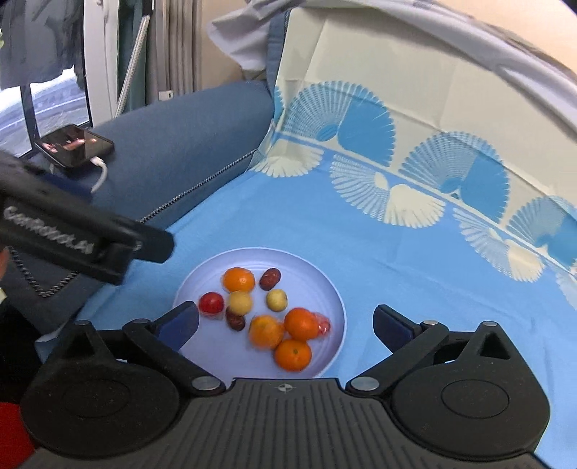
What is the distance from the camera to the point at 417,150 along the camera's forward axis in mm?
518

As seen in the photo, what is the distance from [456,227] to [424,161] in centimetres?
16.1

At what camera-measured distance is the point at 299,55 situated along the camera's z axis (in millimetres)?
529

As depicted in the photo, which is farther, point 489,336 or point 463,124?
point 463,124

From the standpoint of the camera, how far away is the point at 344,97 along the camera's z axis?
52.7cm

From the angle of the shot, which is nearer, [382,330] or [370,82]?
[382,330]

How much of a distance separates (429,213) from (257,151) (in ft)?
1.32

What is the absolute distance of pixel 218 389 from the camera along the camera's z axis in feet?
0.18

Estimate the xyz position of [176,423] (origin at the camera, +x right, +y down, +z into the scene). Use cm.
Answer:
(-2.2, 3.7, 4.2)

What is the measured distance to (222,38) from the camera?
21.53 inches

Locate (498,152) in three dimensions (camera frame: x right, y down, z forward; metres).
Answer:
(0.462, -0.196, 0.431)

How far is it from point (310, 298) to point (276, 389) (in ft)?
0.92

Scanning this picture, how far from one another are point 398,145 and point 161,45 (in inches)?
28.13

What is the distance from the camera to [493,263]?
0.42 m

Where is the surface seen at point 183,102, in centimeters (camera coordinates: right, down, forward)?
(-20.0, -26.9, 44.5)

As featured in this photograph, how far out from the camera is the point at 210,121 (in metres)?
0.44

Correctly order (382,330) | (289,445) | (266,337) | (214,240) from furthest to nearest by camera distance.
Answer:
(214,240) → (266,337) → (382,330) → (289,445)

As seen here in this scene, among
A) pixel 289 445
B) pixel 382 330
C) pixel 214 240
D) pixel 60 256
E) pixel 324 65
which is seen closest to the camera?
pixel 289 445

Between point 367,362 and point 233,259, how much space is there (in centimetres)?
21.4

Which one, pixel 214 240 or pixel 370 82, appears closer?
pixel 214 240

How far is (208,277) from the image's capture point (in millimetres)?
332

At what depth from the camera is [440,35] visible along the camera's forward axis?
36.6cm

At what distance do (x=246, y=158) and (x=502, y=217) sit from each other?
610 mm
